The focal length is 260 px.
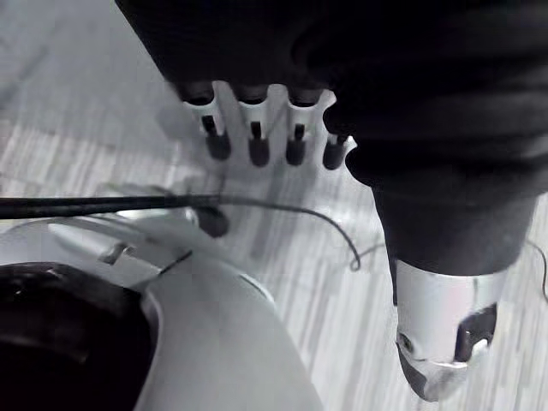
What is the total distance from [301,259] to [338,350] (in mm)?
259

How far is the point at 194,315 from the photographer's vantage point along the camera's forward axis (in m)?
0.177

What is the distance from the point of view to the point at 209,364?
15.1 cm

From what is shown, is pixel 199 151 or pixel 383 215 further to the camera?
pixel 199 151

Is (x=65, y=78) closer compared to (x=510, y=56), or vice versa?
(x=510, y=56)

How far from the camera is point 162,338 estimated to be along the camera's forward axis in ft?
0.490

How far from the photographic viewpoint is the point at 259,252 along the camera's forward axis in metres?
0.622

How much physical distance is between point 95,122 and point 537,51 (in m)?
0.685

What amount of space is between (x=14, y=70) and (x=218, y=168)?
36.4cm

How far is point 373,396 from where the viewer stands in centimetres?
69.4

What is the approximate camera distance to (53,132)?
1.759 feet

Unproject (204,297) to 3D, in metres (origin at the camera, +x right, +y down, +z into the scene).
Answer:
(-0.061, 0.065, 0.201)

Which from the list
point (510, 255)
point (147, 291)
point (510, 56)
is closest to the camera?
point (510, 56)

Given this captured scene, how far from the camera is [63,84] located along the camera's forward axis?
419mm

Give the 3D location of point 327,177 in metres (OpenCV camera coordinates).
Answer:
(0.118, -0.094, 0.661)

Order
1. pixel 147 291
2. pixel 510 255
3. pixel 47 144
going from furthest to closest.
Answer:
1. pixel 47 144
2. pixel 147 291
3. pixel 510 255

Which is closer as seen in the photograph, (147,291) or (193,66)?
(193,66)

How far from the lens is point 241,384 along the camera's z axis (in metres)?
0.158

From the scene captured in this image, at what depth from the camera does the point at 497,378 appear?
0.805 meters

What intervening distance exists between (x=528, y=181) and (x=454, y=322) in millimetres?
44

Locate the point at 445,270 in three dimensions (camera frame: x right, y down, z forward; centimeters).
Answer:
(3.9, 1.3, 6.2)

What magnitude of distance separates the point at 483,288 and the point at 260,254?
576 millimetres

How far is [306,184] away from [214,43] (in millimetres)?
593
